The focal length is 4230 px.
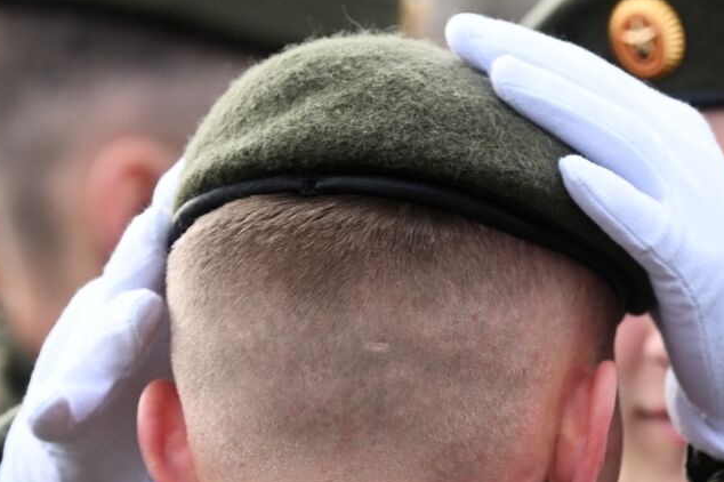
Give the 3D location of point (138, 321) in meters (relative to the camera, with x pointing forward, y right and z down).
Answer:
(3.71, -0.20, 0.07)

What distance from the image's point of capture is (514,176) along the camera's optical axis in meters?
3.35

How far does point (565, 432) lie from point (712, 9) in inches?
51.5

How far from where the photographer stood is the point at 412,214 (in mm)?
3362

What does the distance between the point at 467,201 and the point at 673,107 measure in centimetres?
27

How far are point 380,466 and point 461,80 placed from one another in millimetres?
363

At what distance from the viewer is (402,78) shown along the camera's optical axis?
136 inches

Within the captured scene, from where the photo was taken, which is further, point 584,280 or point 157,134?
point 157,134

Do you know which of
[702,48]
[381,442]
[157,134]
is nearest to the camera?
[381,442]

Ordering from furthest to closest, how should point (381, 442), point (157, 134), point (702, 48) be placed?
point (157, 134) > point (702, 48) > point (381, 442)

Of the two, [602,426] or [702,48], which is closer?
[602,426]

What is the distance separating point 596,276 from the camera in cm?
349

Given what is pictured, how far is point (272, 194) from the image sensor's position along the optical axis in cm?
344

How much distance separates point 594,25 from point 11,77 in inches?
82.4

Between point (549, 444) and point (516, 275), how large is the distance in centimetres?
14

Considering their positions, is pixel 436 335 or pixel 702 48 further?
pixel 702 48

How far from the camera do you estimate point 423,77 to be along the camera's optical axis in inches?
136

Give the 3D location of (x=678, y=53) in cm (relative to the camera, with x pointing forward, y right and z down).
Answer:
(462, 35, -20)

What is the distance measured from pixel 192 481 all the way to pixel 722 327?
1.60 feet

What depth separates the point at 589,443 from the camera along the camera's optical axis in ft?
11.1

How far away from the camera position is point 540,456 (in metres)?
3.37

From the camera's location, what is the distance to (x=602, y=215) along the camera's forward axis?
333 centimetres

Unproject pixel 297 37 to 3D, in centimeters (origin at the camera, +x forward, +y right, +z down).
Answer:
(621, -9, -30)
